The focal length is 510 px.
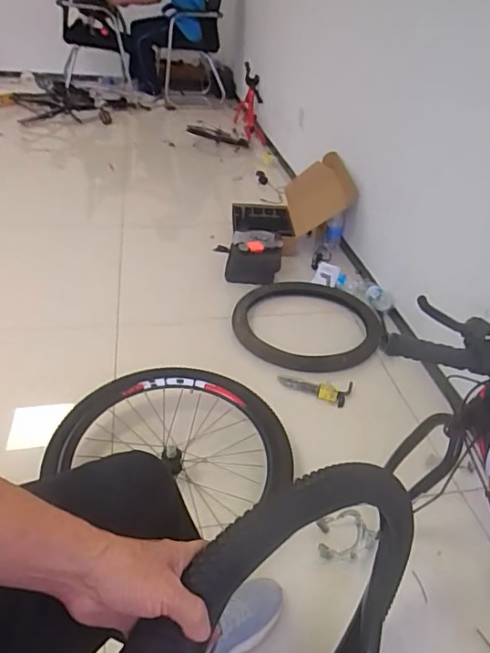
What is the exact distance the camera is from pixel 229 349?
5.139 feet

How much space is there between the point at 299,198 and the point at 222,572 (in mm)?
1939

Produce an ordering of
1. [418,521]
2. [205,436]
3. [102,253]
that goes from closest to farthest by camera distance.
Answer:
[418,521]
[205,436]
[102,253]

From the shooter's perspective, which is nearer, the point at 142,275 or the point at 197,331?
the point at 197,331

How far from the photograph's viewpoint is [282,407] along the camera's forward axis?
1370 mm

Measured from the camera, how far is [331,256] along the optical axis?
79.65 inches

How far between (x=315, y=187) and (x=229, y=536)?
1883 mm

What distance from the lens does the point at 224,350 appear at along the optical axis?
1572 mm

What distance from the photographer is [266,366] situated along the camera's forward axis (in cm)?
148.3

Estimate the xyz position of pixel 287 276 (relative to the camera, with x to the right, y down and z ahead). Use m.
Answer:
(0.158, -0.180, 1.861)

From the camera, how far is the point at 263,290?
1767mm

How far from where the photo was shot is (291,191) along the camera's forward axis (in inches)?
91.08

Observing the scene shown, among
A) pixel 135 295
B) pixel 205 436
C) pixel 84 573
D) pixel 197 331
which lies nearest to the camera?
pixel 84 573

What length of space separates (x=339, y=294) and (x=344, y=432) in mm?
618

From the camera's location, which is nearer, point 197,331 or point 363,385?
point 363,385

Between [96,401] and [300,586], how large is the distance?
61.1 centimetres

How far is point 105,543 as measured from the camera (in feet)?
1.32

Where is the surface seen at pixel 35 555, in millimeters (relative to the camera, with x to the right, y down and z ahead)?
(-155, 170, 376)

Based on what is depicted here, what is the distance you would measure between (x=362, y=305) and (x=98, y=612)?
1436mm

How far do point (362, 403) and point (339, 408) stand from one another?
0.06 metres

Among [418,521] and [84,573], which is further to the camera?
[418,521]

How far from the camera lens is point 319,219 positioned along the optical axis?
206.2cm

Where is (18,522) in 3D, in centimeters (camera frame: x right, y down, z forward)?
(-16.3, 14.2, 36.9)
